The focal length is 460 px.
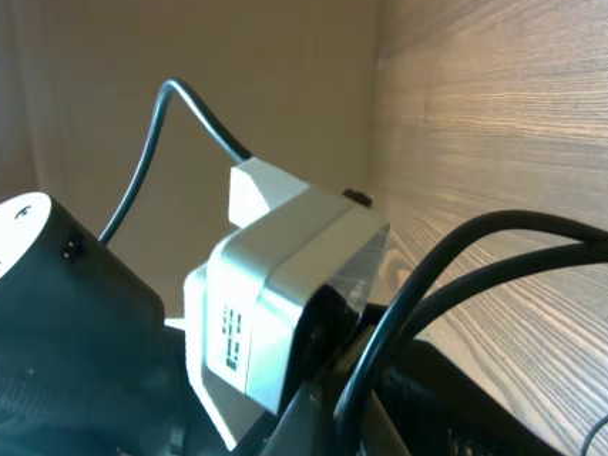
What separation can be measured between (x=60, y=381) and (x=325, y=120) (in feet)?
2.464

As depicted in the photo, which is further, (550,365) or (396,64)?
(396,64)

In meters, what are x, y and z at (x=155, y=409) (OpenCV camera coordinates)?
(-0.052, 0.064, 0.166)

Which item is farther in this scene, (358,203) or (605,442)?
(605,442)

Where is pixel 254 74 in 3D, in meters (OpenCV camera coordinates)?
(-0.085, -0.270, 0.825)

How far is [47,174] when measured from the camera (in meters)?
0.853

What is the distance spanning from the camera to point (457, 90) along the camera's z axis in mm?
526

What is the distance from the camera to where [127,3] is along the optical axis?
0.791 metres

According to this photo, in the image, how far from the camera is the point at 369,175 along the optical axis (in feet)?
2.903

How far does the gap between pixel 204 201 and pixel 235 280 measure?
80.1cm

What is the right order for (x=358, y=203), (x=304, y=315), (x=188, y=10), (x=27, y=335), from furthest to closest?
(x=188, y=10) > (x=27, y=335) > (x=358, y=203) > (x=304, y=315)

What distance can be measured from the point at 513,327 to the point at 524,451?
0.326 meters

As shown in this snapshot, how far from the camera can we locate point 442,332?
1.866 ft

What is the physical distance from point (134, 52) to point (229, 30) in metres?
0.166

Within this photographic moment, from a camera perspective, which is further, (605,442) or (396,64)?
(396,64)

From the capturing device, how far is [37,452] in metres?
0.186

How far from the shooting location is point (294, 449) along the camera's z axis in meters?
0.065

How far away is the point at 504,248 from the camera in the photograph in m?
0.427

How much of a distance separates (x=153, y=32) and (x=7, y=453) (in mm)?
759

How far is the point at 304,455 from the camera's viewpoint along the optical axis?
0.207 ft

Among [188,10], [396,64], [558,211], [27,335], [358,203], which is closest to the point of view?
[358,203]

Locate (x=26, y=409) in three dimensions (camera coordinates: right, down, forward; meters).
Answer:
(-0.091, 0.060, 0.158)

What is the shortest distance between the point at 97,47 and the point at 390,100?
50.2 centimetres
